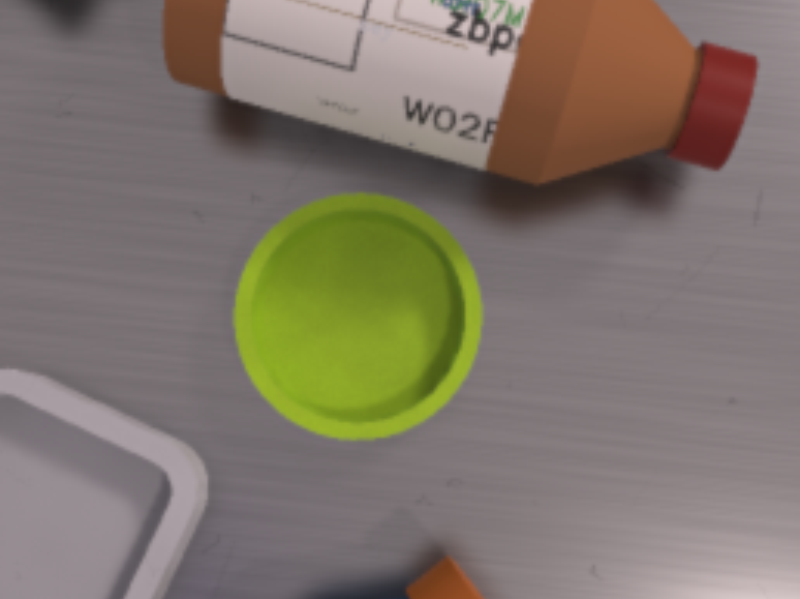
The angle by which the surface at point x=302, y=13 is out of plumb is 62 degrees.
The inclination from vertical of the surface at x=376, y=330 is 90 degrees.
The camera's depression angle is 83 degrees.
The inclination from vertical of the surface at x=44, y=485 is 90 degrees.
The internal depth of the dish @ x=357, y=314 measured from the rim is 10 mm.
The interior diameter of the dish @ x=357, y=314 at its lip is 56 mm.
